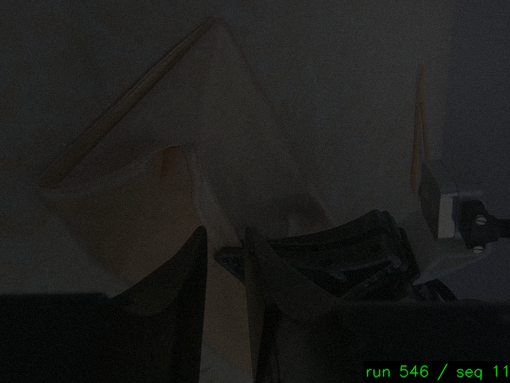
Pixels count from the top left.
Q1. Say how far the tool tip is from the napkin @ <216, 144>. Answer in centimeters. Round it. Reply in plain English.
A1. The napkin @ <216, 144> is located 12cm from the end effector's fingertips.

